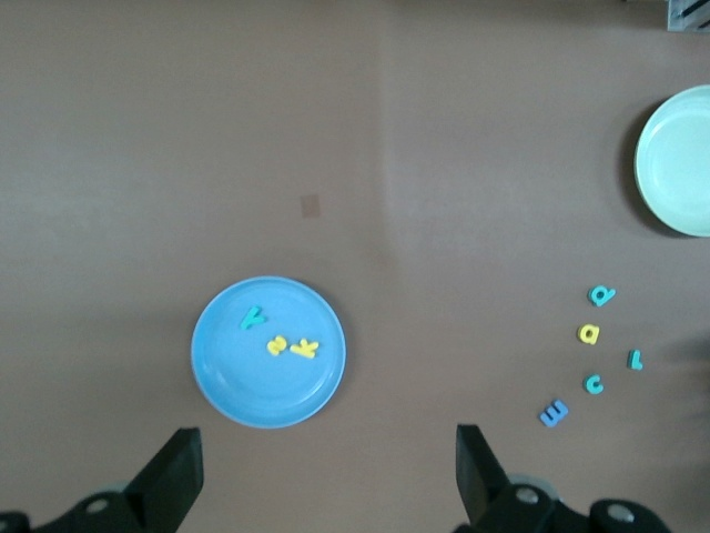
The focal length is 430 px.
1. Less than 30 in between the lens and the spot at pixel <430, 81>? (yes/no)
Yes.
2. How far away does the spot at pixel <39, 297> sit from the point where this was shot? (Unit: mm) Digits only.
563
